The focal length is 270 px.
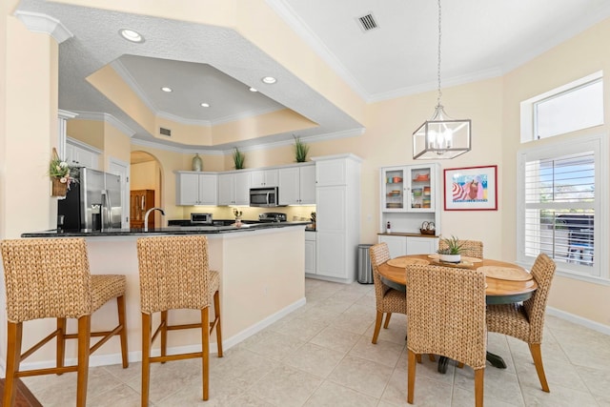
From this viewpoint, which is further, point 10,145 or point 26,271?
point 10,145

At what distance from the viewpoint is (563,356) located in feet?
7.82

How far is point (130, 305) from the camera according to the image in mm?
2293

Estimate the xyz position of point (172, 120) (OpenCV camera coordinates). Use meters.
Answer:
(-2.85, -1.79, 5.83)

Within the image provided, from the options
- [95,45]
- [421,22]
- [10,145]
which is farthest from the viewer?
[421,22]

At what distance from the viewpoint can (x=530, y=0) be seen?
9.09 feet

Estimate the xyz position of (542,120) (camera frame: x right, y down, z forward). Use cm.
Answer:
(321, -112, 365)

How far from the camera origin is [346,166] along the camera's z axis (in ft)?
15.7

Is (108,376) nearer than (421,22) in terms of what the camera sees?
Yes

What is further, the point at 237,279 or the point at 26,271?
the point at 237,279

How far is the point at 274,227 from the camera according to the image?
3035 mm

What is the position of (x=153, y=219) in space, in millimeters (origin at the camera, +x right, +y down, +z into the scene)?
(-4272, 458, 7633)

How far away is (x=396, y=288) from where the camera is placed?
211cm

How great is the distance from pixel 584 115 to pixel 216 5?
4.19m

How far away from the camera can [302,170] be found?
216 inches

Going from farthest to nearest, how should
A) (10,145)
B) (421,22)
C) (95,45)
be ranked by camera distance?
(421,22) > (95,45) > (10,145)

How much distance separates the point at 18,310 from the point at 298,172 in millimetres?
4424

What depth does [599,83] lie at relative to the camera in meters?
3.08

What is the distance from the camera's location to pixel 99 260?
2.25m

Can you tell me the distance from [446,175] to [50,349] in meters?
5.17

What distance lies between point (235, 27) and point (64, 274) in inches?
87.6

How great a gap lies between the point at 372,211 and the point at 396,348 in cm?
286

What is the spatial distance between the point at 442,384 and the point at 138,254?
2386mm
